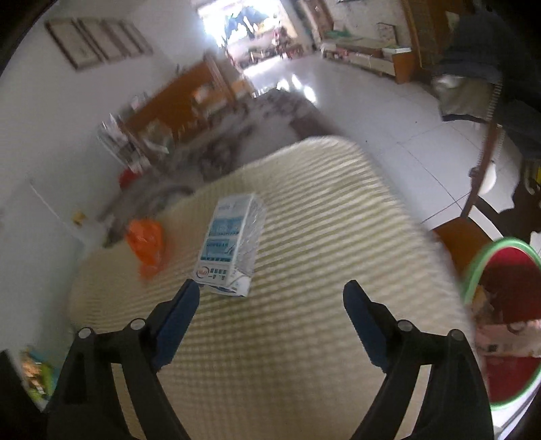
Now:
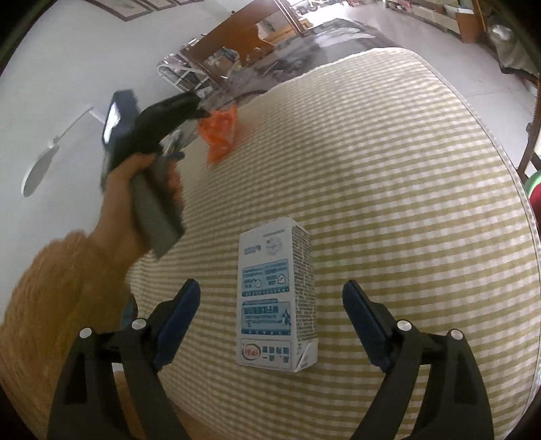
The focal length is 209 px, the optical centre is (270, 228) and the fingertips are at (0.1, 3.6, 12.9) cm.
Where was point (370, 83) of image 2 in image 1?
[300, 199]
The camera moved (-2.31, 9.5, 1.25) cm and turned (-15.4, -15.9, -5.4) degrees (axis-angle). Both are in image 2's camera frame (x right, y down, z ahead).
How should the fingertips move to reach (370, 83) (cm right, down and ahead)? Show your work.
Same point in image 1: (300, 199)
Lens distortion: too large to triangulate
Depth: about 19.7 cm
Right of the camera: about 12.8 cm
Down from the camera: about -18.5 cm
Offset = (right, down, depth) - fingertips = (12.8, -18.5, 19.7) - (0.1, 3.6, 12.9) = (12.7, -22.1, 6.8) cm
If I closed now, would that point be between the fingertips? no
